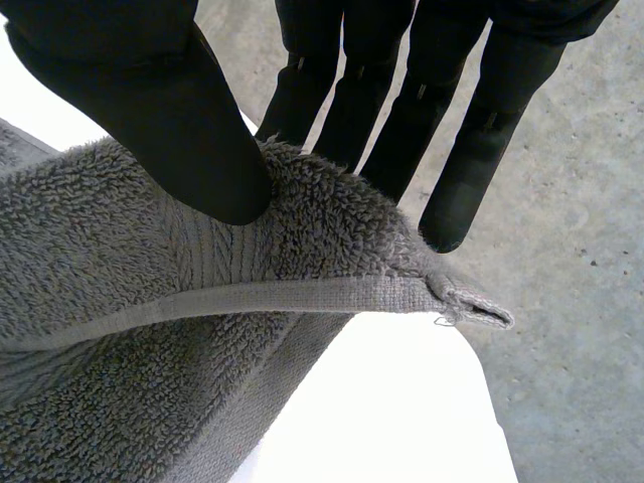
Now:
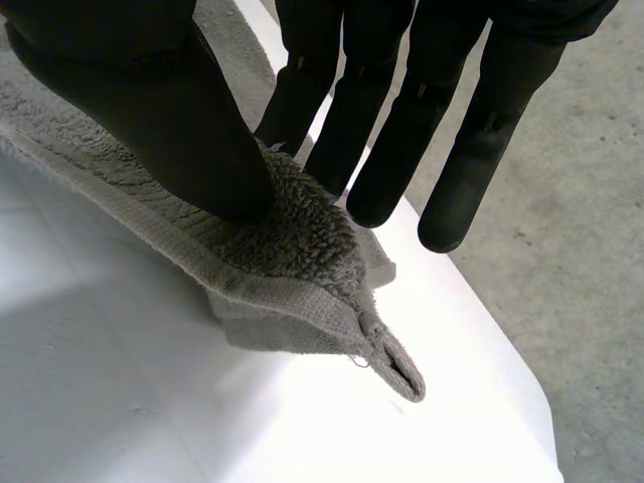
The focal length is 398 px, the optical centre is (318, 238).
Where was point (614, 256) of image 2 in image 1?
[514, 201]
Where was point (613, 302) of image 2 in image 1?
[520, 247]
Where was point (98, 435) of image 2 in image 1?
out of view
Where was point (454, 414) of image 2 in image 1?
[384, 397]
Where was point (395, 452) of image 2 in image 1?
[317, 467]
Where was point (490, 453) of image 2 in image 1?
[429, 430]
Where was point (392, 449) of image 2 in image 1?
[312, 464]
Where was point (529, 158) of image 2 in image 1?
hidden
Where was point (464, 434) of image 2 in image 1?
[398, 417]
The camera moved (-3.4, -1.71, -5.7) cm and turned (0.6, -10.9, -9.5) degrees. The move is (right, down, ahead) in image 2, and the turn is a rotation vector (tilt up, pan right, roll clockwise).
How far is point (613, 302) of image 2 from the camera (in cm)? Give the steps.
In image 1: (520, 247)
Lens distortion: small
Corrected for the turn = (520, 247) rotated by (-0.6, 10.9, 9.5) degrees = (621, 297)
Shift in x = 621 - 613 = 8 px, too small to triangulate
Depth by eye ~ 56.3 cm
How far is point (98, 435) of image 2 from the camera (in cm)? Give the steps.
In image 1: out of view, so can't triangulate
Depth by eye ~ 15.1 cm
